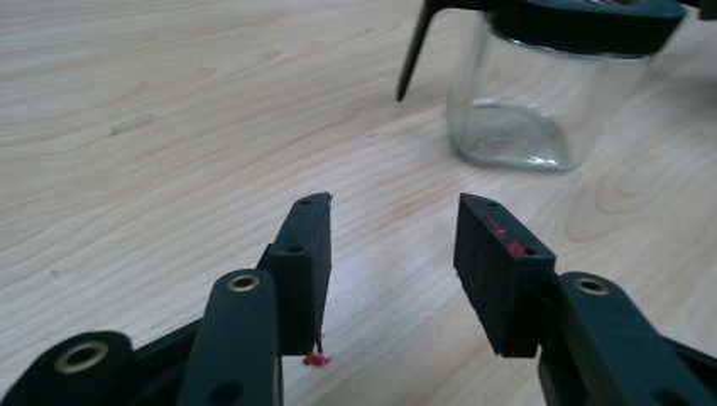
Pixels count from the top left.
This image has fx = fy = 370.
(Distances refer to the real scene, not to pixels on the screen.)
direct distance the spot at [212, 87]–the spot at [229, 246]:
4.9 inches
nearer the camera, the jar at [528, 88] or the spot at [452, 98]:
the jar at [528, 88]
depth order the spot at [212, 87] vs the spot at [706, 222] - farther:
the spot at [212, 87]
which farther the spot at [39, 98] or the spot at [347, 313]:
the spot at [39, 98]
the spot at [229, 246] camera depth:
5.9 inches
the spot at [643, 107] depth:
10.0 inches
